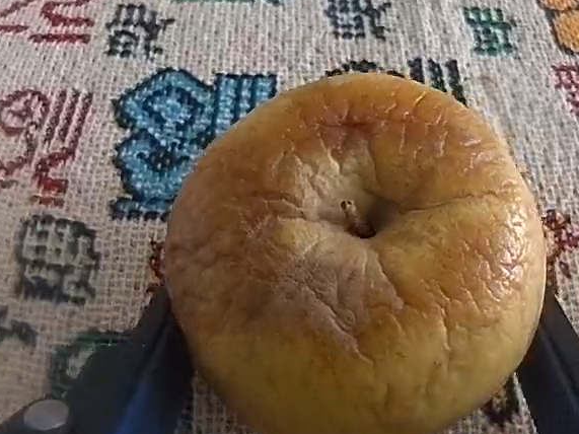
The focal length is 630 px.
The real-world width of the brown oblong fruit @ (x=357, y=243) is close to 2.3 inches.
